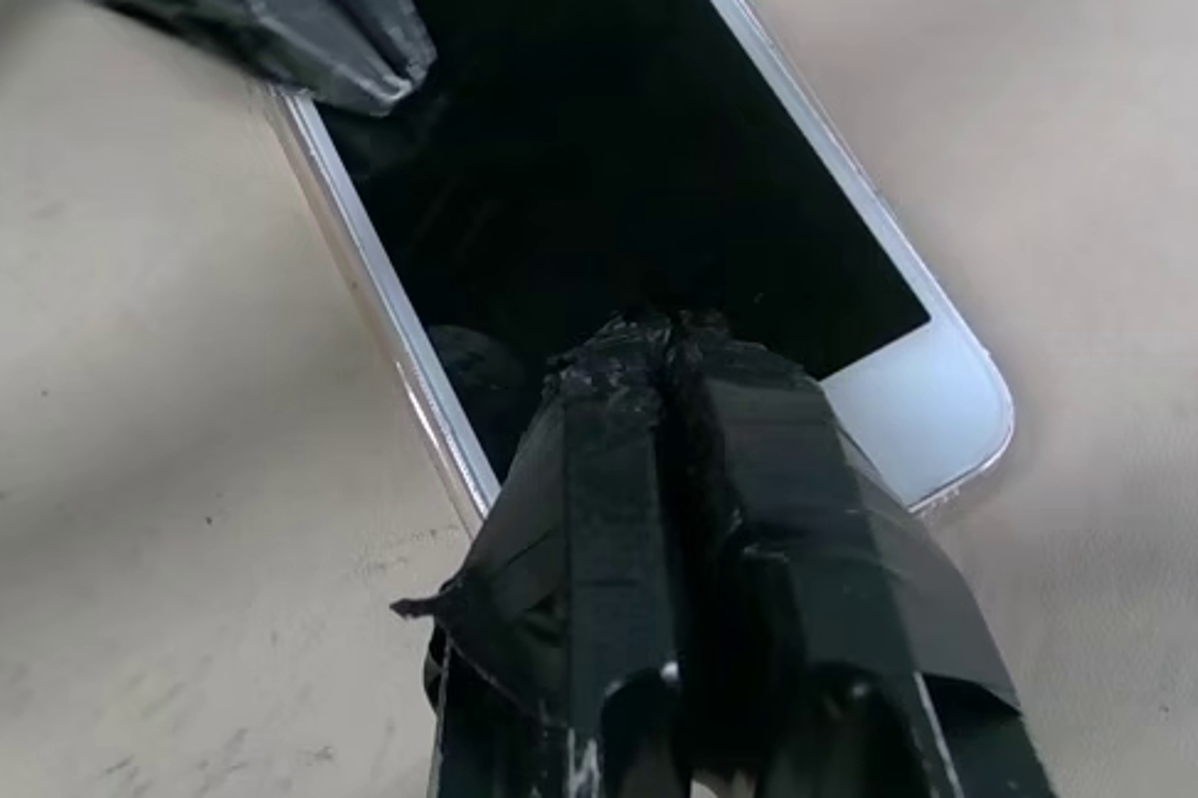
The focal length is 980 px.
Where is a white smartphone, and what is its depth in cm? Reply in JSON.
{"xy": [612, 146], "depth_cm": 11.8}
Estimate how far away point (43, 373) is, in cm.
12.4
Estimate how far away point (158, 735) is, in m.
0.11
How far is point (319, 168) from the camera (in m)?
0.12
